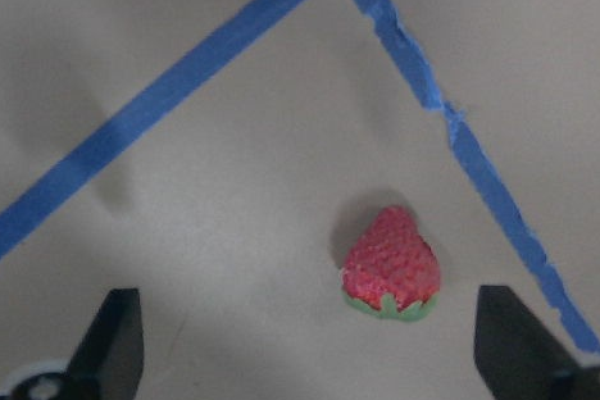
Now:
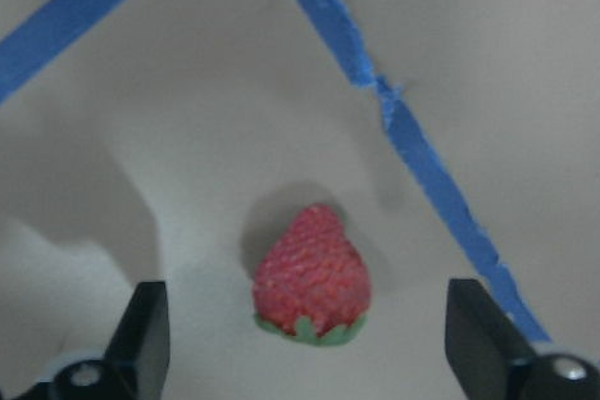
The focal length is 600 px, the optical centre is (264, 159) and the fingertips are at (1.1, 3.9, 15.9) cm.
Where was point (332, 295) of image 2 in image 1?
[410, 277]
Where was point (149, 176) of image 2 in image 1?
[260, 181]
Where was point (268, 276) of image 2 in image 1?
[357, 261]
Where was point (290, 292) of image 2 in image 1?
[376, 274]
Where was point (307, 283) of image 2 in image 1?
[389, 267]
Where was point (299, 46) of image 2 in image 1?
[382, 78]
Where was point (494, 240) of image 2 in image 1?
[542, 242]
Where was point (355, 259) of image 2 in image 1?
[427, 250]
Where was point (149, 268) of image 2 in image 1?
[258, 254]
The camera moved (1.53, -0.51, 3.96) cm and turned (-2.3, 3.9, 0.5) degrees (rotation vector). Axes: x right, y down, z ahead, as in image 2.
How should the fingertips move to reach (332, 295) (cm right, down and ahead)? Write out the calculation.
In image 1: (410, 277)
Lens distortion: small
Corrected for the turn = (410, 277) rotated by (2.3, -3.9, -0.5) degrees = (367, 250)
Disparity in y = 250 - 295 = -45 px
Pixels from centre = 250 - 159 = 91 px
Depth = (focal length · move down - pixels from centre · move ahead) / disparity = (600 · (-0.51) - 91 · 3.96) / (-45) = (-306 - 360.36) / (-45) = -666.36 / (-45) = 14.8 cm
Right of the camera = (x - centre x) · depth / focal length = (332 - 264) · 14.8 / 600 = 1.7 cm
Down from the camera = (y - centre y) · depth / focal length = (295 - 159) · 14.8 / 600 = 3.4 cm
From the fingertips = (right, down, depth) - fingertips = (1.7, 3.4, 14.8) - (1.1, 3.9, 15.9) = (0.6, -0.5, -1.1) cm
Would the fingertips close on that exact spot? yes
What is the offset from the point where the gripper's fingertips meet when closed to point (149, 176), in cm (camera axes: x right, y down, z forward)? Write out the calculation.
In image 1: (260, 181)
Lens distortion: small
Corrected for the turn = (260, 181) rotated by (2.3, -3.9, -0.5) degrees = (219, 157)
Disparity in x = 219 - 149 = 70 px
Pixels from centre = 219 - 264 = -45 px
Depth = (focal length · move right - pixels from centre · move ahead) / disparity = (600 · 1.53 - (-45) · 3.96) / 70 = (918 - (-178.2)) / 70 = 1096.2 / 70 = 15.7 cm
Right of the camera = (x - centre x) · depth / focal length = (149 - 264) · 15.7 / 600 = -3.0 cm
Down from the camera = (y - centre y) · depth / focal length = (176 - 159) · 15.7 / 600 = 0.4 cm
From the fingertips = (right, down, depth) - fingertips = (-3.0, 0.4, 15.7) - (1.1, 3.9, 15.9) = (-4.1, -3.5, -0.2) cm
Would the fingertips close on that exact spot? no
